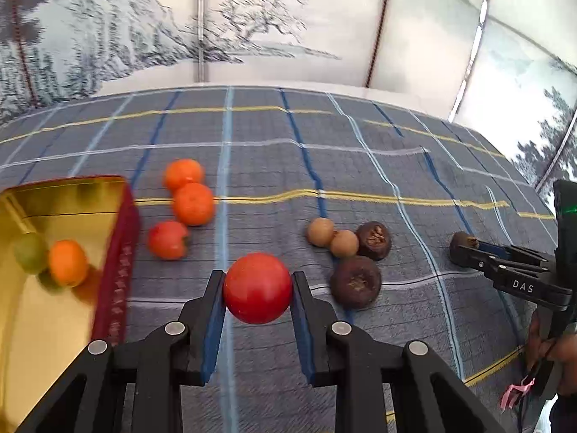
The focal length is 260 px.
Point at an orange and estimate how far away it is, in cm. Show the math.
Location: (193, 200)
Edge pixels: (193, 182), (193, 225)
Span in the image = 225 - 182 = 43 px
True span ~ 3.6 cm
Distance from the camera = focal length * true span / span in the image = 260 * 3.6 / 43 = 21.8 cm
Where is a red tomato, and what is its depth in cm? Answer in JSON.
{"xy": [256, 286], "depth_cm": 9.7}
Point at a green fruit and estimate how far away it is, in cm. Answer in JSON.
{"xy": [38, 256], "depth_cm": 16.2}
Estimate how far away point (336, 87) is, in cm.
54.6
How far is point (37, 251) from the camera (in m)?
0.162
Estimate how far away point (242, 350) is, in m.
0.152
